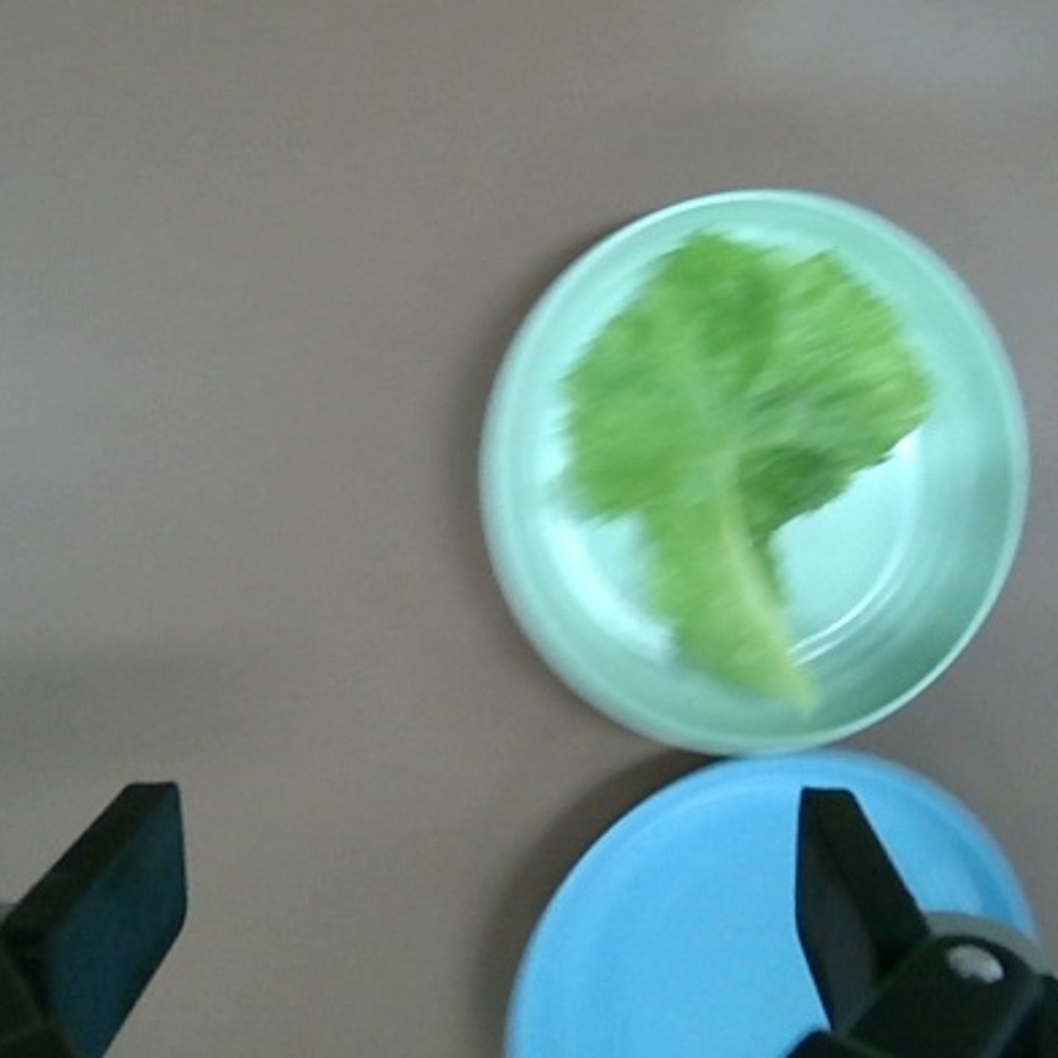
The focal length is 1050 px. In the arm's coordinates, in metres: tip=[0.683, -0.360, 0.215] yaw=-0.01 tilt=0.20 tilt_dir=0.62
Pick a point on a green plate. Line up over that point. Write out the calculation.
Green plate: pixel (940, 534)
Going straight down, the gripper lands at: (431, 644)
Offset right in the picture ~ 0.193 m
Offset up in the picture ~ 0.034 m
Picture right, in the arm's axes = (cos(yaw), sin(yaw)) = (cos(-0.01), sin(-0.01)) = (1.000, -0.010)
Picture up, in the arm's axes = (-sin(yaw), cos(yaw)) = (0.010, 1.000)
Move = offset right * picture right + offset up * picture up = 0.193 * (1.000, -0.010) + 0.034 * (0.010, 1.000) = (0.193, 0.032) m
Goal = tip + move = (0.683, -0.360) + (0.193, 0.032) = (0.876, -0.328) m
Length of the move = sqrt(0.193**2 + 0.032**2) = 0.196 m
Already lined up (within 0.02 m)? 0.196 >= 0.02, so no
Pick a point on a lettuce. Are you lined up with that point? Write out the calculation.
Lettuce: pixel (740, 426)
Going straight down, the gripper lands at: (431, 644)
Offset right in the picture ~ 0.108 m
Offset up in the picture ~ 0.075 m
Picture right, in the arm's axes = (cos(yaw), sin(yaw)) = (cos(-0.01), sin(-0.01)) = (1.000, -0.010)
Picture up, in the arm's axes = (-sin(yaw), cos(yaw)) = (0.010, 1.000)
Move = offset right * picture right + offset up * picture up = 0.108 * (1.000, -0.010) + 0.075 * (0.010, 1.000) = (0.109, 0.074) m
Goal = tip + move = (0.683, -0.360) + (0.109, 0.074) = (0.792, -0.286) m
Length of the move = sqrt(0.109**2 + 0.074**2) = 0.132 m
Lined up (within 0.02 m)? 0.132 >= 0.02, so no
